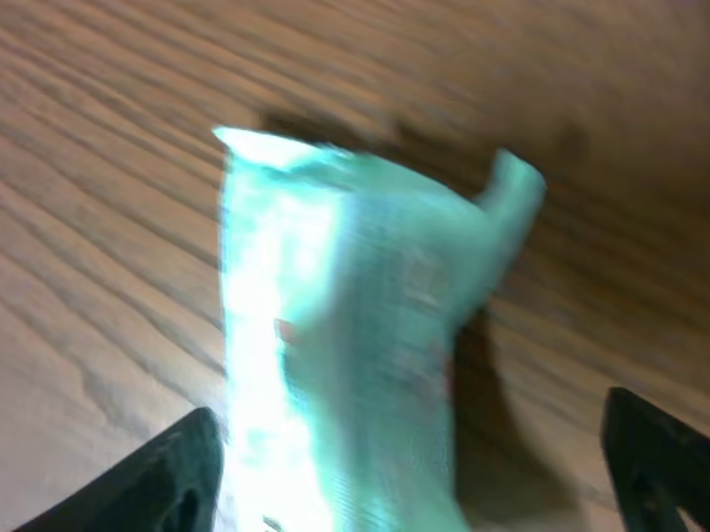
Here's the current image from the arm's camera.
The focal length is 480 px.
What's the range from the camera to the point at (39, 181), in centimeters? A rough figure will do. Relative to the camera, the point at (39, 181) sits at a depth of 16 centimeters.
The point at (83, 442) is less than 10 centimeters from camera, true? No
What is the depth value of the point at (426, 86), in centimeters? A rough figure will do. The depth of the point at (426, 86) is 12 centimeters.
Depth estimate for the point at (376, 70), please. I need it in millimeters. From the lens, the point at (376, 70) is about 124 millimeters away.
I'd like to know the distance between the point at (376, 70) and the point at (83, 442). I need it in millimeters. The point at (376, 70) and the point at (83, 442) sit about 149 millimeters from each other.
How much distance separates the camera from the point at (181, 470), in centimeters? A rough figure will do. The depth of the point at (181, 470) is 8 centimeters.
